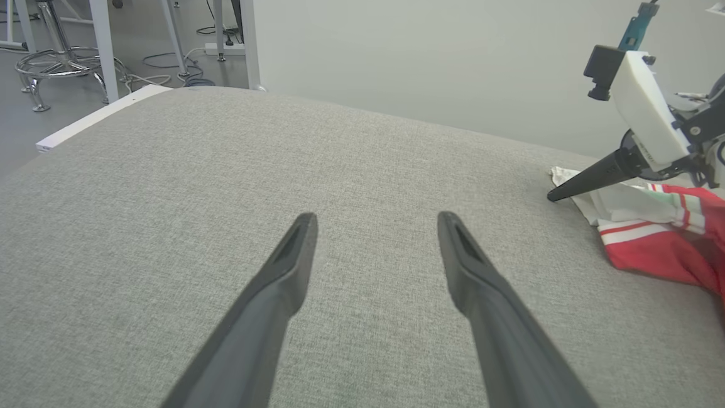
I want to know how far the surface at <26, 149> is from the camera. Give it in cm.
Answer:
approximately 82.7 cm
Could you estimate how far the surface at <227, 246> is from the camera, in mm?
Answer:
approximately 213 mm
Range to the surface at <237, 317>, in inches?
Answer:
approximately 2.6 in
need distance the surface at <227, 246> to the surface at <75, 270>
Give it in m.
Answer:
approximately 0.092 m
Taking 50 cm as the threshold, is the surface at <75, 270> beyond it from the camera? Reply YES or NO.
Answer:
NO
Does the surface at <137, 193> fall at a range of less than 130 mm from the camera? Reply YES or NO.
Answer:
NO
